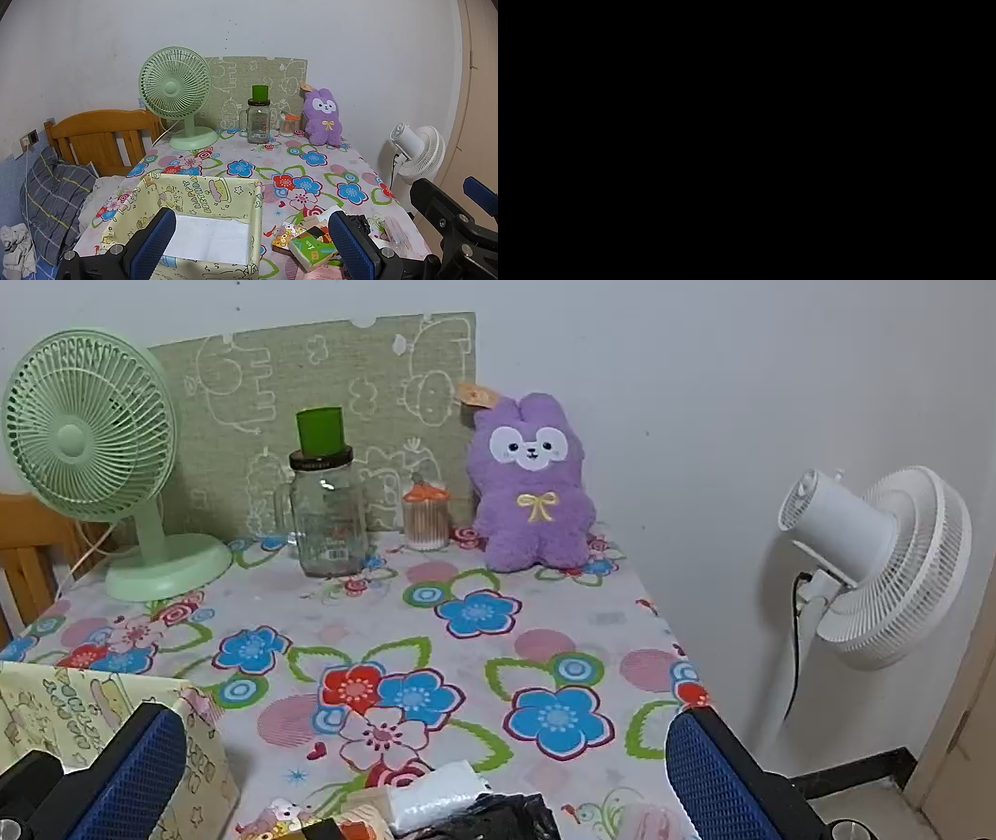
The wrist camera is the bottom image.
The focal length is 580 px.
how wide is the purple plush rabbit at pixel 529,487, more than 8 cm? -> Yes
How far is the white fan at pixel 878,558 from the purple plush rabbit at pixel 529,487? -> Approx. 47.5 cm
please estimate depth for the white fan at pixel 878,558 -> Approx. 57.7 cm
